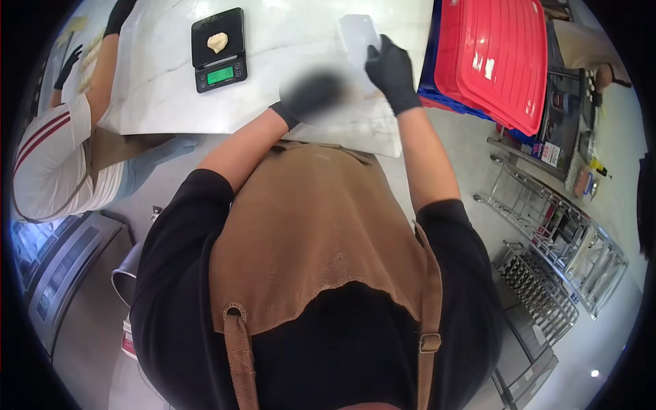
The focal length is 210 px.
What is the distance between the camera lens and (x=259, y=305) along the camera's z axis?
0.147 meters

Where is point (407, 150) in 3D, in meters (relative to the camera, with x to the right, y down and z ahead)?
(0.129, -0.097, 0.340)

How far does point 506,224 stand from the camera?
2.130 meters

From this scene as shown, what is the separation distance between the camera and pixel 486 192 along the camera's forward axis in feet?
6.316

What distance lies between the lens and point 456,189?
13.07 inches

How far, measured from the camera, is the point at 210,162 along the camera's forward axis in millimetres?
310

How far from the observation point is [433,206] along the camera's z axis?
34.2 centimetres

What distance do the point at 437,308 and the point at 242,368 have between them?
176mm

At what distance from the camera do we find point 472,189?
6.096 feet

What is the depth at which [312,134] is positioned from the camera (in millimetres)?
473

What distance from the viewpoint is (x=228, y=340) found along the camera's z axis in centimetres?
12.3

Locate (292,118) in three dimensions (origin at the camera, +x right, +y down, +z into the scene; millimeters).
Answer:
(-80, -173, 383)

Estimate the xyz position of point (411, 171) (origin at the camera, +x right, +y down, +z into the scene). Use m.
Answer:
(0.140, -0.064, 0.359)
